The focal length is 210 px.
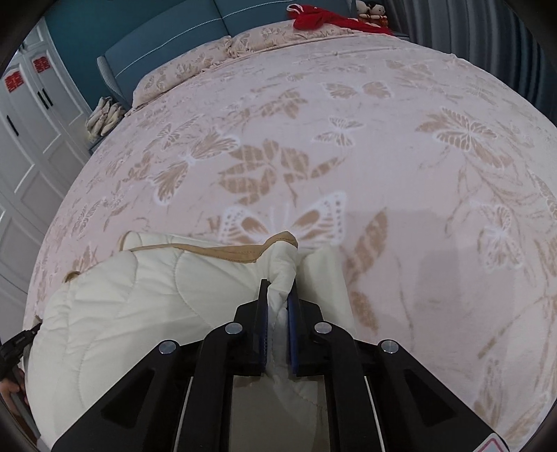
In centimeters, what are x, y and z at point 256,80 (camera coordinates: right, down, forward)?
(-5.6, -37.8, 43.3)

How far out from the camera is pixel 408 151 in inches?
6.94

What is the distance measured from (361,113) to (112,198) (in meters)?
0.433

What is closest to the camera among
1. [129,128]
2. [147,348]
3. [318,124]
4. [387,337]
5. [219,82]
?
[387,337]

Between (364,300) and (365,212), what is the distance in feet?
0.219

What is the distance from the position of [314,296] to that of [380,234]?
0.065 metres

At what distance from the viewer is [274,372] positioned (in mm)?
93

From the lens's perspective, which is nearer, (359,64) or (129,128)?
(359,64)

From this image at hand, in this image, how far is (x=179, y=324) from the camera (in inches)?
5.12

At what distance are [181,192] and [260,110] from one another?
185 millimetres

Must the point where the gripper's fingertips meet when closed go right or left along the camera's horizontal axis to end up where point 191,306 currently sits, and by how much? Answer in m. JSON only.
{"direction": "left", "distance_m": 0.062}

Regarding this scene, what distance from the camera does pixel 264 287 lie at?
10.7 centimetres

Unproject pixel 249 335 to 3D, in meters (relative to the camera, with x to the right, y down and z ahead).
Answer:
(-0.011, 0.038, 0.074)

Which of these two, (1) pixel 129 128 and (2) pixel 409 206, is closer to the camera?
(2) pixel 409 206

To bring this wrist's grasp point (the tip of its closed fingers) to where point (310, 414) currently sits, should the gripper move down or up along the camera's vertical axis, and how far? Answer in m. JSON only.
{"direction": "down", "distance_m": 0.054}

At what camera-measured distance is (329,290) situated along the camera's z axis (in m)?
0.116

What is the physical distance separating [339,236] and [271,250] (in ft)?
0.166

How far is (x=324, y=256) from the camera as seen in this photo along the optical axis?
0.128 meters

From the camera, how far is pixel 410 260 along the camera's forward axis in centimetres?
12.2

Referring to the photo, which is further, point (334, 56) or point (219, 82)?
point (219, 82)

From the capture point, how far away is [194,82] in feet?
2.395

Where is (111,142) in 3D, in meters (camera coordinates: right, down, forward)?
(-0.728, -0.398, 0.661)

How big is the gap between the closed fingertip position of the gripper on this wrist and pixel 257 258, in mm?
30

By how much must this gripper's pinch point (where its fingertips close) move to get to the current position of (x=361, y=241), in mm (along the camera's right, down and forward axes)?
(55, -31, 11)

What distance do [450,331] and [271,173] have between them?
0.653 feet

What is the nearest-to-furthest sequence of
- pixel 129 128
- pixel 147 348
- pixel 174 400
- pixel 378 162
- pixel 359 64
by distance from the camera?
pixel 174 400, pixel 147 348, pixel 378 162, pixel 359 64, pixel 129 128

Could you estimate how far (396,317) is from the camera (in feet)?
0.348
